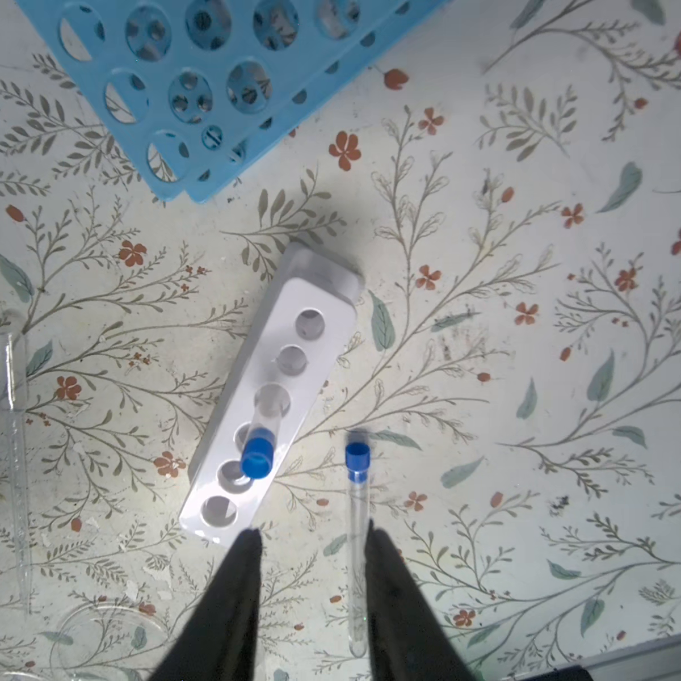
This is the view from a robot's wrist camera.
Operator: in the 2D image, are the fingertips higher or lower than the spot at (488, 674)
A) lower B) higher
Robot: B
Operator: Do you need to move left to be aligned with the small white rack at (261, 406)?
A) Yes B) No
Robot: A
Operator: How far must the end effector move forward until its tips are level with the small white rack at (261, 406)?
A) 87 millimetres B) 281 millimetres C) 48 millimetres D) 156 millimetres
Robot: A
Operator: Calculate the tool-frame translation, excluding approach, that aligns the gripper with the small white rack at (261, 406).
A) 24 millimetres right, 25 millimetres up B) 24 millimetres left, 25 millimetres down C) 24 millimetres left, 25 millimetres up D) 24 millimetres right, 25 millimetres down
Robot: B
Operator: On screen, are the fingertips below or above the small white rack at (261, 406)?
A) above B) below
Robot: B
